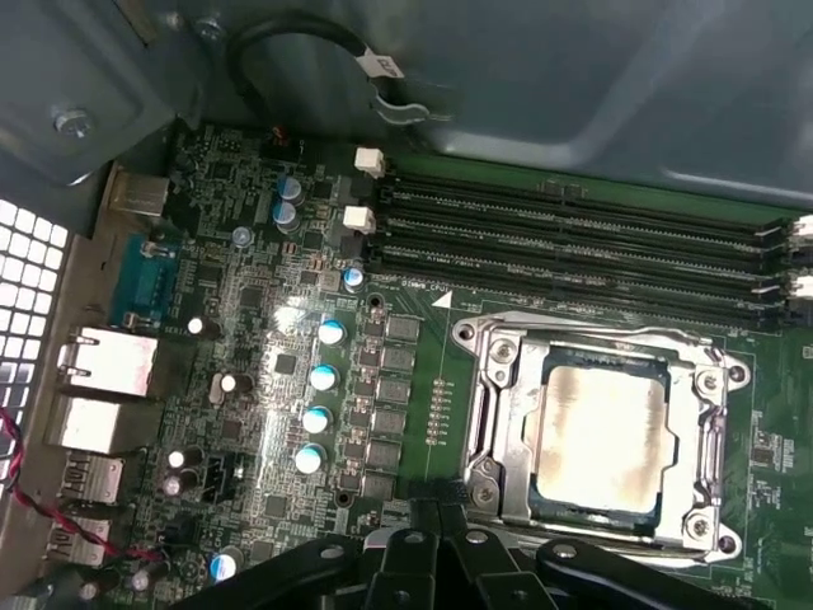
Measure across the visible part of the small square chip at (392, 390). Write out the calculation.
Real size ≈ 1.0 cm
Edges: (378, 388), (409, 393)
Size in pixels = √((409 - 378)² + (393 - 388)²) = 31 px
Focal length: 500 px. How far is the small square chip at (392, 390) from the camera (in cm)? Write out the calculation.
Depth = focal length · real size / size in pixels = 500 · 1.0 / 31 = 16.1 cm
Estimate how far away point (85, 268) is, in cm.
14.7
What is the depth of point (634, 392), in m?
0.164
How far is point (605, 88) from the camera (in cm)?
13.8
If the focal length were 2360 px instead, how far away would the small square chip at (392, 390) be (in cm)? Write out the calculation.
Depth = focal length · real size / size in pixels = 2360 · 1.0 / 31 = 76.1 cm
